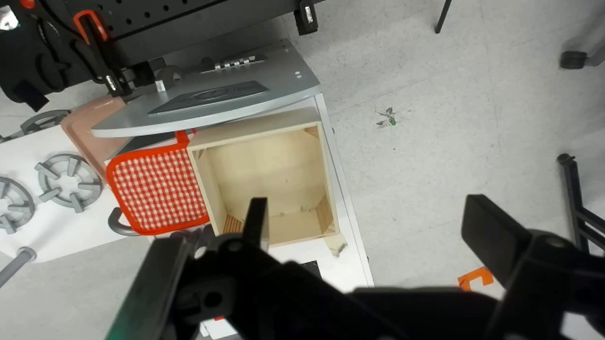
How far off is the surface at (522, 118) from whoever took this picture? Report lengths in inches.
50.7 inches
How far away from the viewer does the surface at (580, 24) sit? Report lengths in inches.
45.8 inches
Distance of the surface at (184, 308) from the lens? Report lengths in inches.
4.2 inches
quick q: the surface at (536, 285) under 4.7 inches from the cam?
Yep
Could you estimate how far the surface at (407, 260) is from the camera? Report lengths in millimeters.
1523 millimeters
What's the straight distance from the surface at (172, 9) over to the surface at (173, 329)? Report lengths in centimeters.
45.3 centimeters
